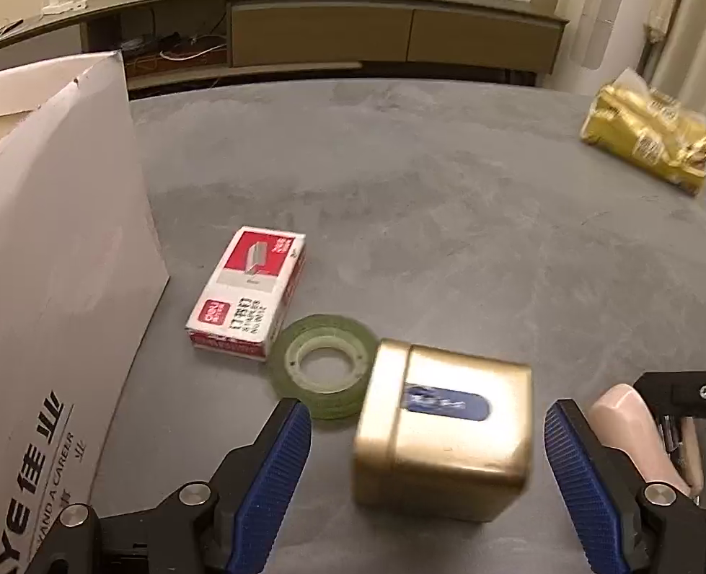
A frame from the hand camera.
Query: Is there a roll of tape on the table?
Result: Yes, a roll of green tape is lying on the table.
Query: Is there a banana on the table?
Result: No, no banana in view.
Query: Which has more distance from the camera: the spot at (x=203, y=374) or the grey table at (x=499, y=233)?
Result: grey table at (x=499, y=233)
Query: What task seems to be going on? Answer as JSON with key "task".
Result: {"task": "grasping the gold box on the table"}
Query: how far away is the gold tin at (x=446, y=439) from the camera in this shot
Measure in meters. A rough figure will do. Digits only.
Result: 0.12
Query: What distance separates the spot at (x=652, y=335) from the camera? Measure in meters. A rough figure will do. Digits only.
Result: 0.21
